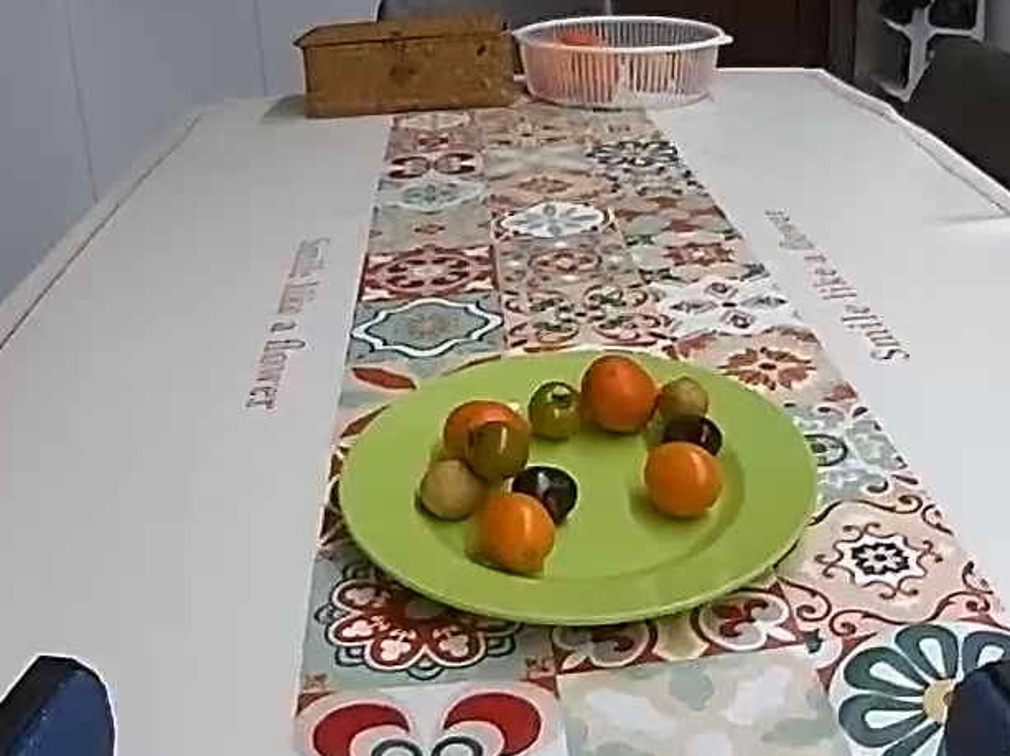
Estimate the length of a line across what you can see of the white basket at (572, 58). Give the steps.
Physical size ≈ 23.6 cm
Opposite edges: (521, 61), (717, 61)
Size in pixels = 717 - 521 = 196 px
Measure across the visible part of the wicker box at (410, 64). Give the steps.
Physical size ≈ 24.8 cm
Opposite edges: (305, 71), (511, 58)
Size in pixels = sqrt((511 - 305)^2 + (71 - 58)^2) = 206 px
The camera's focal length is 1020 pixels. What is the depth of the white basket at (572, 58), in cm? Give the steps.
Distance = focal length * physical size / size in pixels = 1020 * 23.6 / 196 = 122.8 cm
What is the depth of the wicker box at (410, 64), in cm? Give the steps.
Distance = focal length * physical size / size in pixels = 1020 * 24.8 / 206 = 122.8 cm
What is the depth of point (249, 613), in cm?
41.2
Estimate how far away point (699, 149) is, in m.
0.99
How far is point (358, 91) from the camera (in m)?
1.17
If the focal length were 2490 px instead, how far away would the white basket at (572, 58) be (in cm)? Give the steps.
Distance = focal length * physical size / size in pixels = 2490 * 23.6 / 196 = 299.8 cm
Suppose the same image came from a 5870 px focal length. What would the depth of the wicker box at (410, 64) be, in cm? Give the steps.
Distance = focal length * physical size / size in pixels = 5870 * 24.8 / 206 = 706.7 cm
